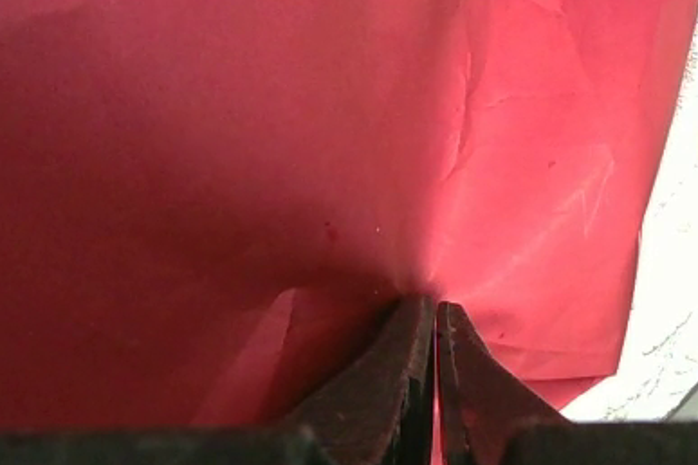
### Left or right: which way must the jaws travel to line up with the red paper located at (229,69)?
left

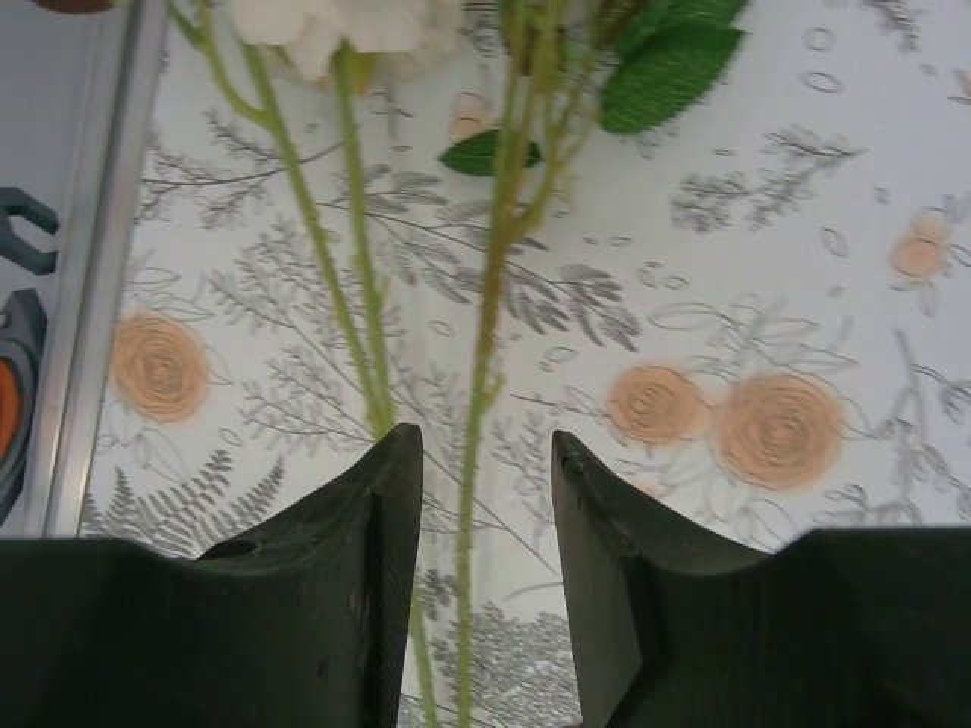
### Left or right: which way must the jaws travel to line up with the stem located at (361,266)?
left

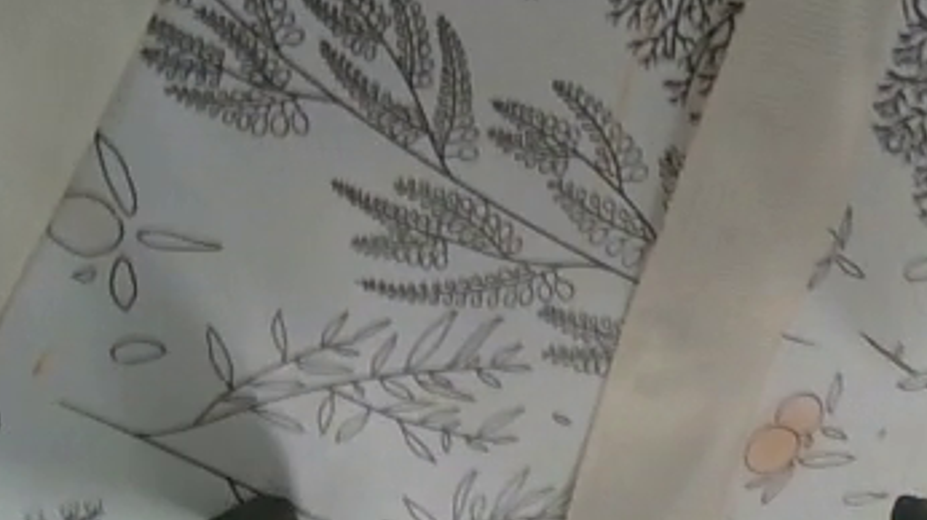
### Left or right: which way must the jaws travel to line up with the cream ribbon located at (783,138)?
right

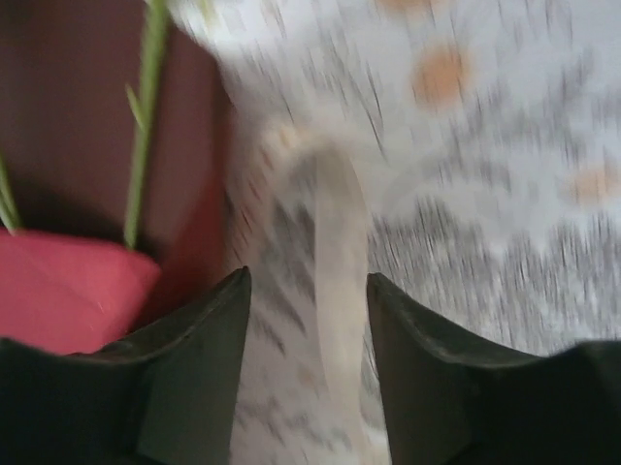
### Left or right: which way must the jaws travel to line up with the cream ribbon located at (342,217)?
right

